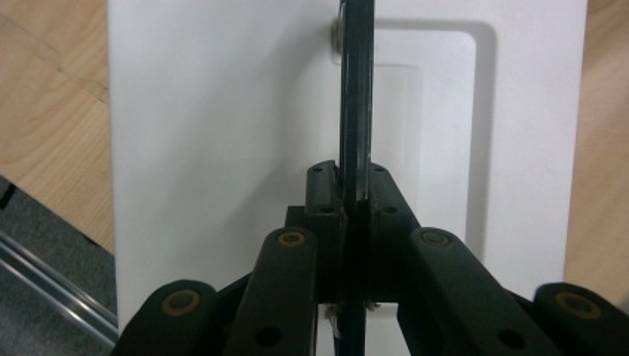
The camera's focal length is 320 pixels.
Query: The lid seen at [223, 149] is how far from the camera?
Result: That's 172 mm.
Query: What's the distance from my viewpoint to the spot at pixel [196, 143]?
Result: Around 171 mm.
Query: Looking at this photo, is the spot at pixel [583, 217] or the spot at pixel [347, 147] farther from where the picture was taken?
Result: The spot at pixel [583, 217], it's more distant.
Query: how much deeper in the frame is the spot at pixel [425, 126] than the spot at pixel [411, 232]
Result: Close to 93 mm.
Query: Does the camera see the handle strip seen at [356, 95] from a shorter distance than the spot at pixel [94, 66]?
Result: Yes.
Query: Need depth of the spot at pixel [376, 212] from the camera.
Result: That's 81 mm.
